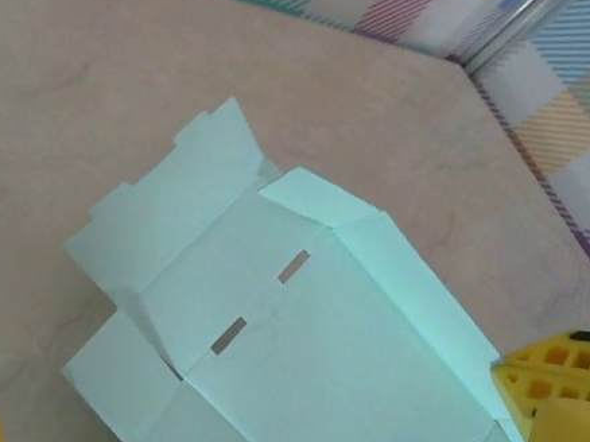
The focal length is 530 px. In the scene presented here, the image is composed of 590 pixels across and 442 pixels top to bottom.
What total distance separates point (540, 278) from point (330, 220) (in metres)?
0.383

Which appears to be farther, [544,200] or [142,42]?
[544,200]

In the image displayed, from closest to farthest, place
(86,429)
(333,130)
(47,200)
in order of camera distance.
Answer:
(86,429) → (47,200) → (333,130)

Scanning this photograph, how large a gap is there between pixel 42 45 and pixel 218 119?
0.586 ft

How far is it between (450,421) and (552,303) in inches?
12.25

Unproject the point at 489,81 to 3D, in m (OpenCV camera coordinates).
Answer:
(0.293, -0.211, 0.822)

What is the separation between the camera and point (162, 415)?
0.717 feet

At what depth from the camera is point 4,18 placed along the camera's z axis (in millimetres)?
319

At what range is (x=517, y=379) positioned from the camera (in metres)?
0.246

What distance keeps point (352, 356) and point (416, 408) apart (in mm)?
46

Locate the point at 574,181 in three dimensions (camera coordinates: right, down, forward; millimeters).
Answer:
(377, -54, 739)

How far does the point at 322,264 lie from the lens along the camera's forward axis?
10.21 inches

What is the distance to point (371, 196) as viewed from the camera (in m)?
0.450

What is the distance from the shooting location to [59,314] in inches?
9.43

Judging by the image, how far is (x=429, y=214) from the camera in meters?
0.489

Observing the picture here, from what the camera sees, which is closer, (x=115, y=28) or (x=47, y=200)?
(x=47, y=200)

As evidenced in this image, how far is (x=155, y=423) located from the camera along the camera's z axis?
0.710 ft

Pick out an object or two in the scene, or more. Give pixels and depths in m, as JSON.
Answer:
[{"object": "blank", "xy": [295, 363], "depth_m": 0.251}]
